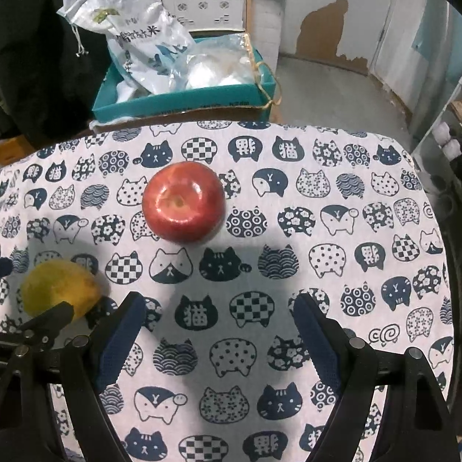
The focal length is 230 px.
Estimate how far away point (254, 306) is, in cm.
19.9
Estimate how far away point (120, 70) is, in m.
0.351
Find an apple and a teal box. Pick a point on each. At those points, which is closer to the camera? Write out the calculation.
Apple: at (183, 202), depth ≈ 17.7 cm
Teal box: at (192, 98), depth ≈ 34.9 cm
Depths: 17.7 < 34.9
Closer: apple
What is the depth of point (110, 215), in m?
0.234
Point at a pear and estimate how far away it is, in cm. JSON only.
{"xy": [58, 289], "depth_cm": 14.8}
